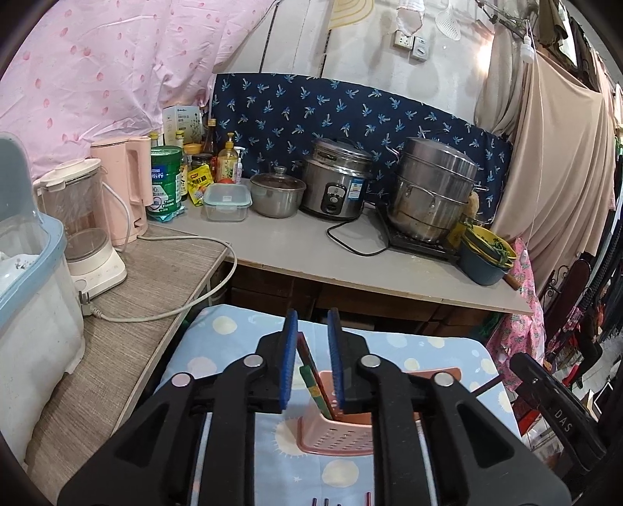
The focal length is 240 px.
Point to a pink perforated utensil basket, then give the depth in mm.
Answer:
(335, 432), 192 mm

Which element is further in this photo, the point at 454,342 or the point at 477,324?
the point at 477,324

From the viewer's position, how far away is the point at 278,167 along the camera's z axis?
0.735 m

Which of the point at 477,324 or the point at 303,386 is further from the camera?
the point at 477,324

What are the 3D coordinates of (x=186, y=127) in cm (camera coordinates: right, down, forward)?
(-50.7, -50.5, 77.4)

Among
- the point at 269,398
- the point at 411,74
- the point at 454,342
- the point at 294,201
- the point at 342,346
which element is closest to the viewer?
the point at 269,398

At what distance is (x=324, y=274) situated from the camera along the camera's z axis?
556 mm

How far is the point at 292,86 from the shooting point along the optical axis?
822mm

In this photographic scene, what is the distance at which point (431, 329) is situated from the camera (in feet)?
2.666

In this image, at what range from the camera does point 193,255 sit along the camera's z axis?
0.469m

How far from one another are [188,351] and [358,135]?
95.9 cm

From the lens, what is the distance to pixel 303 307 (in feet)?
2.478

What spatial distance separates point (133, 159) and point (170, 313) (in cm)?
33.0

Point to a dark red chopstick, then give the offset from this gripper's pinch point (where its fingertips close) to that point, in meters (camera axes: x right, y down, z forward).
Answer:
(305, 354), offset (-0.004, 0.034, 0.021)

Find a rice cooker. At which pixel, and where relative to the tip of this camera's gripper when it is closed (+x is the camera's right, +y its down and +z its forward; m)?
[335,183], offset (0.075, -0.256, 0.616)

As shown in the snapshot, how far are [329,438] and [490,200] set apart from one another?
1136 mm

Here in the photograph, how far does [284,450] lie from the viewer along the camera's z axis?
0.787 feet

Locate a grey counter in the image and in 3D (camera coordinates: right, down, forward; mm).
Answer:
(312, 249), at (-1, -7, 643)

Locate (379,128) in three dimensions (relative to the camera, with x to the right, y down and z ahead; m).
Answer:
(0.281, -0.520, 0.881)

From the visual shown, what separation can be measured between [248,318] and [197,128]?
0.867 metres

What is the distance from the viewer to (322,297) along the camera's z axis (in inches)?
28.04

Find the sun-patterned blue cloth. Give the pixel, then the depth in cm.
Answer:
(436, 350), 44.1 cm
